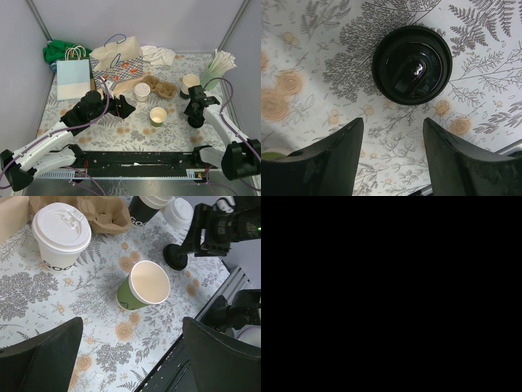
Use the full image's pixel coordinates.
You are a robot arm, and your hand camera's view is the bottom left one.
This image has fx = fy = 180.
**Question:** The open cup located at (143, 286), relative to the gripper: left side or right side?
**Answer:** Right.

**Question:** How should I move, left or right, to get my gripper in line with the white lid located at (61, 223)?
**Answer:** Left.

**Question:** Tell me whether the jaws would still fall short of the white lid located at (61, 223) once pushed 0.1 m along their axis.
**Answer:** Yes.

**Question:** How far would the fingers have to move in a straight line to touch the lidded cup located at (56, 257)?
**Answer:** 0.22 m.

